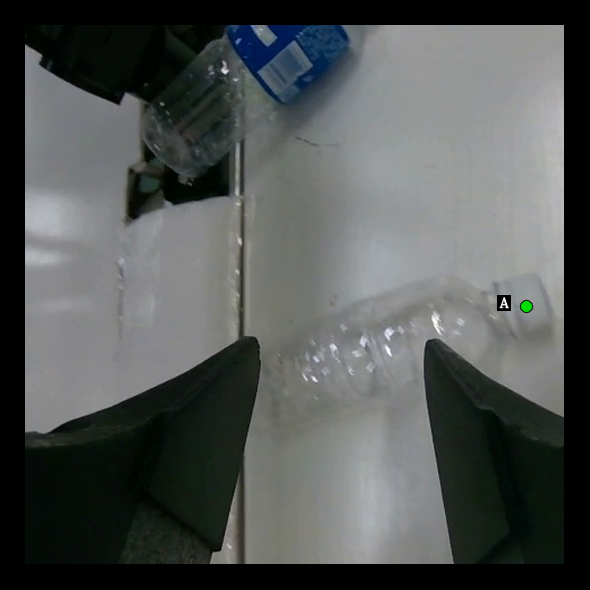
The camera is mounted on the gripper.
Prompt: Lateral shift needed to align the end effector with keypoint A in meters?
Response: right: 0.095 m

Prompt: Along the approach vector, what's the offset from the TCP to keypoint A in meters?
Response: 0.064 m

